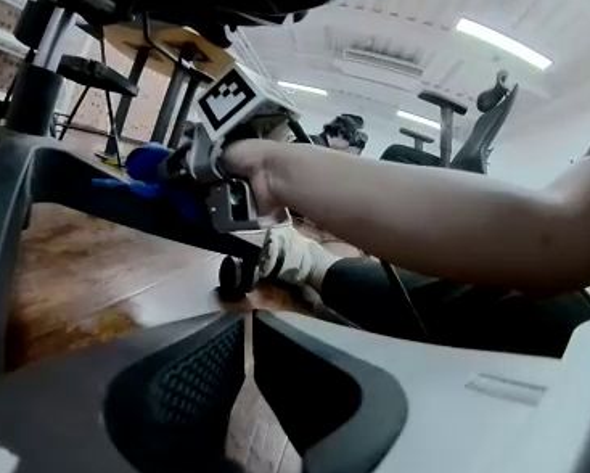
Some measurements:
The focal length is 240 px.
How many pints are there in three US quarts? Six US pints
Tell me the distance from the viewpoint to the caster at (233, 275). 36.9 centimetres.
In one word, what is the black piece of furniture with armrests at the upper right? Chair
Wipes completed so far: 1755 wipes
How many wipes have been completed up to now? So far, 1755 wipes have been completed.
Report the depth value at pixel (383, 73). 417.1 centimetres.
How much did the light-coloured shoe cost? I can't tell what the shoe cost from a photo.
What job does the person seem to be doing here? They seem to be wiping down the base of an office chair using a hand-held gripper.
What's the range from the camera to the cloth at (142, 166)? 26.0 centimetres.
